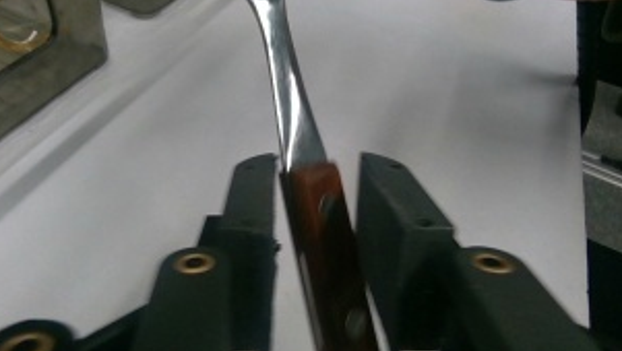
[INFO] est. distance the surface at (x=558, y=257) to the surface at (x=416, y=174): 7.3 cm
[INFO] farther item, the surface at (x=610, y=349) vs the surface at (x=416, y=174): the surface at (x=416, y=174)
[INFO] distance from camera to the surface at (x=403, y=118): 25.6 cm
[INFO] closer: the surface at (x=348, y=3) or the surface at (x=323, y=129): the surface at (x=323, y=129)
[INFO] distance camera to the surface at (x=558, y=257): 21.5 cm
